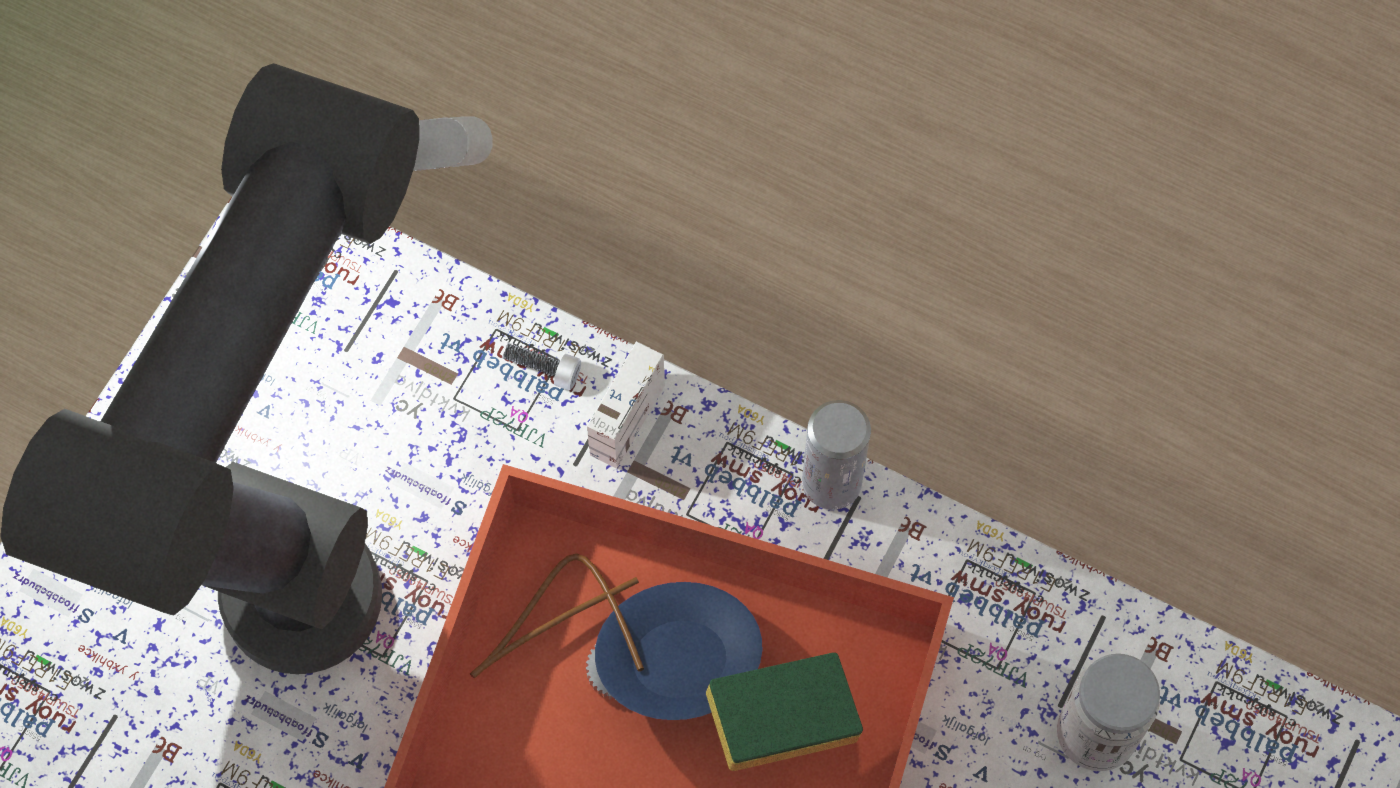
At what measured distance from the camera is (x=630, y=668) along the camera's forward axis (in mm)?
2129

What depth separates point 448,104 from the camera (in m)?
3.24

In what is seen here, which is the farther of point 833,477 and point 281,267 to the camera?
point 833,477

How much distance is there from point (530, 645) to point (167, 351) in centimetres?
56.5

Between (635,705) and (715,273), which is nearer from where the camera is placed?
(635,705)

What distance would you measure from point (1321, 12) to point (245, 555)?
1.95 m

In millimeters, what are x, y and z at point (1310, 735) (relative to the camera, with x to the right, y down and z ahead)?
(519, 290, 2137)

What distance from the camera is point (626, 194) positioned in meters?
3.19

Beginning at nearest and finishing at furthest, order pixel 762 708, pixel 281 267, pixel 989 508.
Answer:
pixel 281 267, pixel 762 708, pixel 989 508

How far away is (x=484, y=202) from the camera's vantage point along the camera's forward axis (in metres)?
3.18

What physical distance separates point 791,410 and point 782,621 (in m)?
0.92

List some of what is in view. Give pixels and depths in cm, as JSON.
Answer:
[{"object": "bolt", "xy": [548, 365], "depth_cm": 224.4}, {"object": "box", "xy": [626, 405], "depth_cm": 217.3}]

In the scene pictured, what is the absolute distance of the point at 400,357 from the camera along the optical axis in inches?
89.33

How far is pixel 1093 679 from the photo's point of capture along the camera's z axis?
6.622ft

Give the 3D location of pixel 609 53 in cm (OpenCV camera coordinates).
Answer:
(-11.8, -44.3, 326.6)

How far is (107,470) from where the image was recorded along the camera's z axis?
161.7 cm

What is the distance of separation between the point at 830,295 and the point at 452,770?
116.6 centimetres

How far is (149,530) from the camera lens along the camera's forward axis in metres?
1.60
